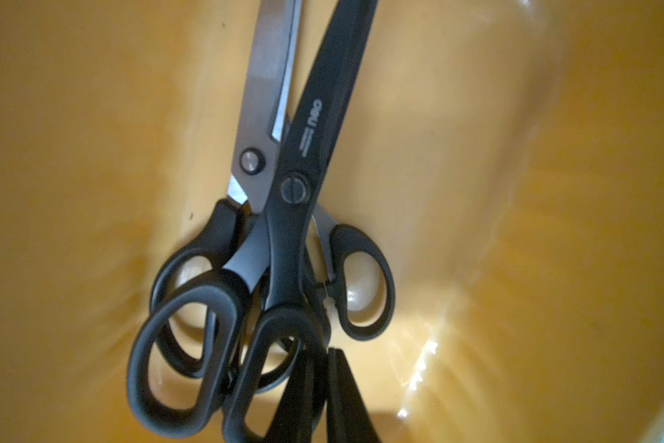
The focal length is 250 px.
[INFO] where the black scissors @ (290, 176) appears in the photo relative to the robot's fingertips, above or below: Above.
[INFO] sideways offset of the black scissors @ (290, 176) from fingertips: 0.9cm to the left.
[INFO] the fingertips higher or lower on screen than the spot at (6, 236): Lower.
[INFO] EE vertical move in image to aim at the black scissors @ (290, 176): Up.
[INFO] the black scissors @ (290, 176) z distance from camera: 7.2cm.
